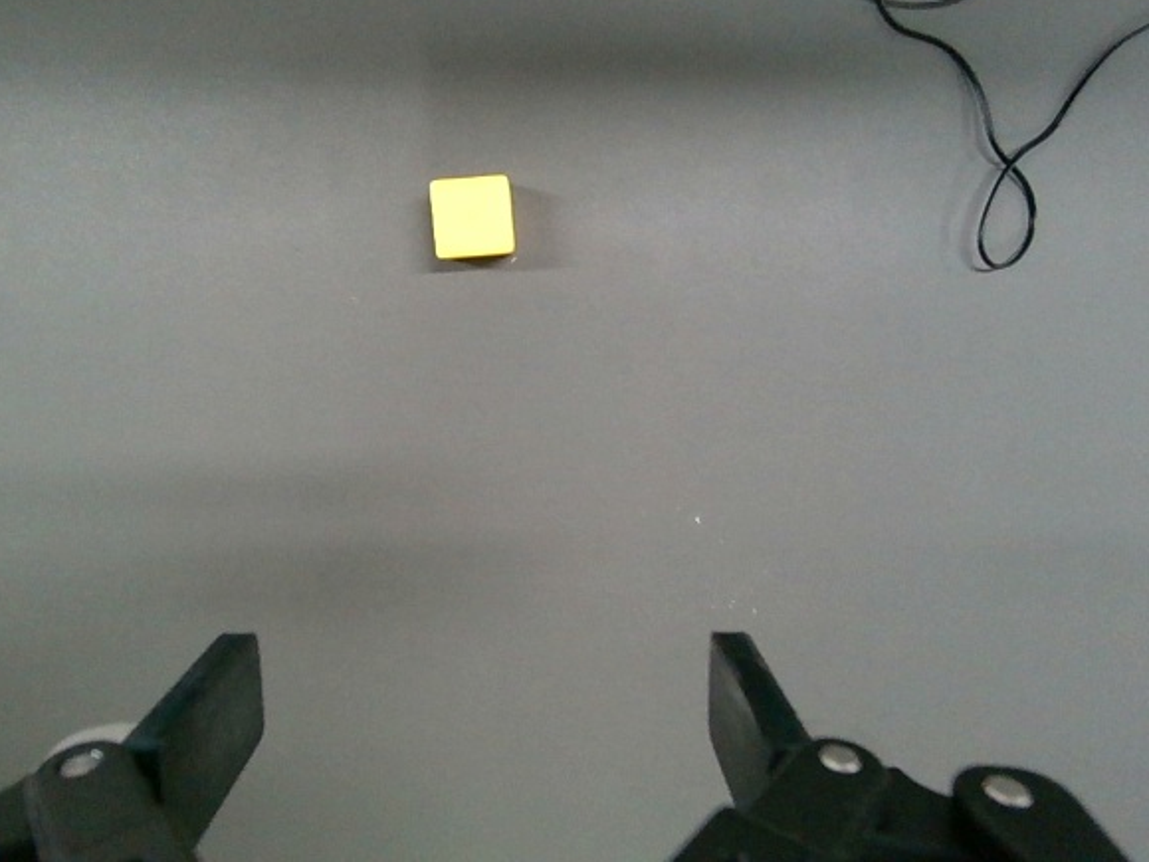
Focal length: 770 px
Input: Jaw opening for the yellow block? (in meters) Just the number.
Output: 0.051
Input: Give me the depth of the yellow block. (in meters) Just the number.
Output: 0.490
